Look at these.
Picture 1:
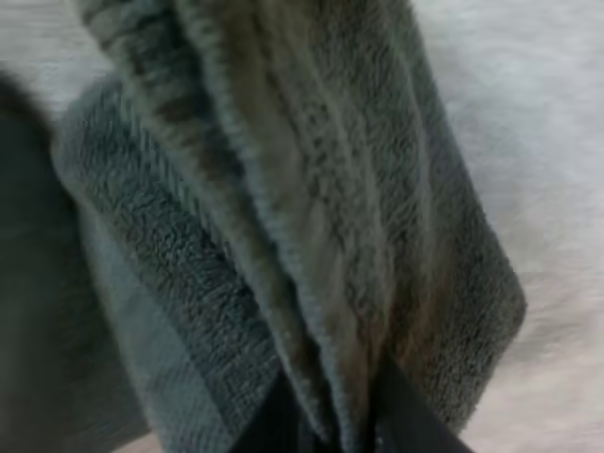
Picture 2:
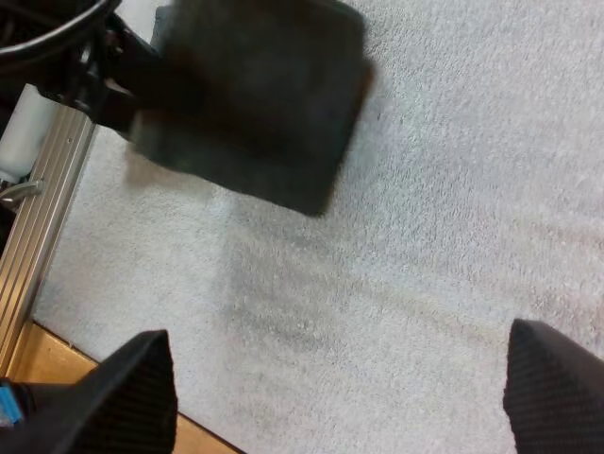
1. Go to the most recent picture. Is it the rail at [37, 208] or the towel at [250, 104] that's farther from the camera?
The rail.
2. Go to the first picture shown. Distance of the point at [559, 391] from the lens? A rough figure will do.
Around 22 cm.
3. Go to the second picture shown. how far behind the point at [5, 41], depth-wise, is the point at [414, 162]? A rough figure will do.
Around 13 cm.
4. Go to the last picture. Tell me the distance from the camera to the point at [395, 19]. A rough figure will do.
Around 45 cm.
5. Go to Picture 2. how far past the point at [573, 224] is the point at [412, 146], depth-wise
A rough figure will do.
Around 7 cm.
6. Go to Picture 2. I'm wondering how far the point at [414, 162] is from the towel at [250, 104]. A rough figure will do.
Around 12 cm.
